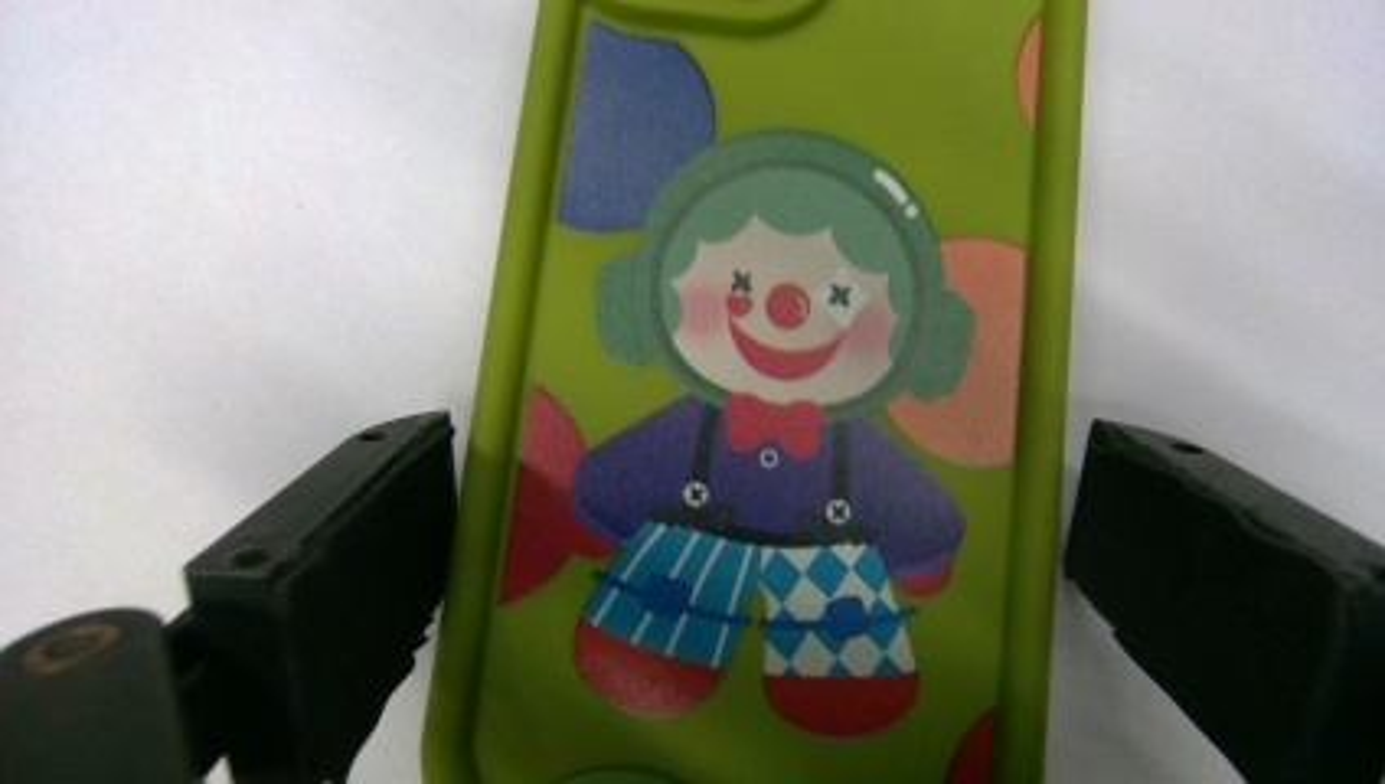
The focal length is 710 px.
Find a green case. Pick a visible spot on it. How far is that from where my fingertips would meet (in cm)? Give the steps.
Where the fingertips would meet: pixel (748, 433), depth ≈ 11.2 cm
Green case: pixel (746, 605), depth ≈ 8.8 cm
Ahead = object depth - fingertip depth = 8.8 - 11.2 = -2.4 cm
Right of the fingertips ≈ -0.2 cm
Down from the fingertips ≈ 2.0 cm
Distance = √(ahead² + right² + down²) = √((-2.4)² + (-0.2)² + 2.0²) = 3.1 cm
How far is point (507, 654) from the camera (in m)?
0.09
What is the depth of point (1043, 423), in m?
0.09
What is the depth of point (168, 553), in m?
0.10
